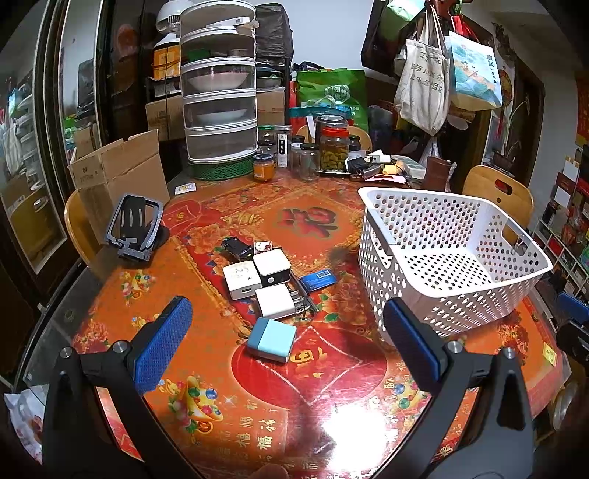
The white square adapter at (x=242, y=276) stays put; if you carried the basket at (x=438, y=251) there, would you move it right or left across the image?
left
The basket at (x=438, y=251) is fixed in place; which horizontal direction should the cardboard box at (x=164, y=114) be shifted to reach it?
right
If the white square adapter were pushed to the cardboard box at (x=164, y=114), would it move closer to the viewer or farther from the viewer?
farther
